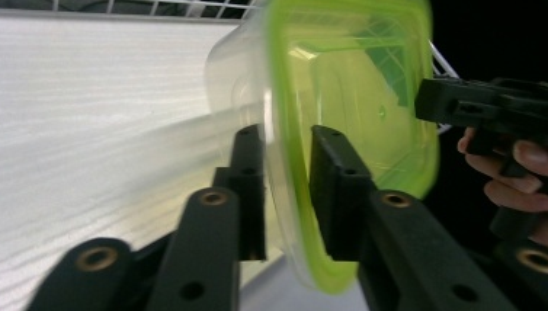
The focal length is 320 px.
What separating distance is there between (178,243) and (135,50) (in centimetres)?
41.7

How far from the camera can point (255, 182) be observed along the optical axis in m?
0.081

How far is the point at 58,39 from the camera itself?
0.350m

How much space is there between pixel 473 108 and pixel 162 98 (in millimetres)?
337

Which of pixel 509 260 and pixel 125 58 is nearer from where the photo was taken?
pixel 509 260

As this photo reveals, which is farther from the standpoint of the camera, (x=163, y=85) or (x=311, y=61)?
(x=163, y=85)

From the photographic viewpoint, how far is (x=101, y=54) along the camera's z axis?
37.5 centimetres

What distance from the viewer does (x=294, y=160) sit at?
112mm

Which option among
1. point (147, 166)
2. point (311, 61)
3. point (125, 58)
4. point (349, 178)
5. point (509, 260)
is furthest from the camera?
point (125, 58)

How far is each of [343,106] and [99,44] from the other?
33.3 centimetres

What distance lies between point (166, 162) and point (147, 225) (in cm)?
7.9

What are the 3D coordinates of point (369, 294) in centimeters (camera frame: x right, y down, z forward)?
(2.2, 3.2, 7.2)

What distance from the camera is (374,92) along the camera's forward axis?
0.202 meters

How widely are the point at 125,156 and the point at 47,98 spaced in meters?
0.095

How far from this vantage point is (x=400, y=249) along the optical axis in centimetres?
5.8

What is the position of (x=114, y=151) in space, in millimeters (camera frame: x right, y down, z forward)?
(-168, -4, 326)

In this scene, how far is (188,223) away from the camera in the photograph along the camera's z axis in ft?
0.210

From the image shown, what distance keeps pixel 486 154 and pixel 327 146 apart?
0.182 metres

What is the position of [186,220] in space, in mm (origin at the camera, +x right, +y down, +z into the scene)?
(-18, 13, 65)

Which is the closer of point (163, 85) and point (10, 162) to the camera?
point (10, 162)

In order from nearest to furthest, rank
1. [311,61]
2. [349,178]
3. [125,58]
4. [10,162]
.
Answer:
[349,178] < [311,61] < [10,162] < [125,58]

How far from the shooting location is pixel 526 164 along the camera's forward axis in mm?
186

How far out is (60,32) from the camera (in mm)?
356
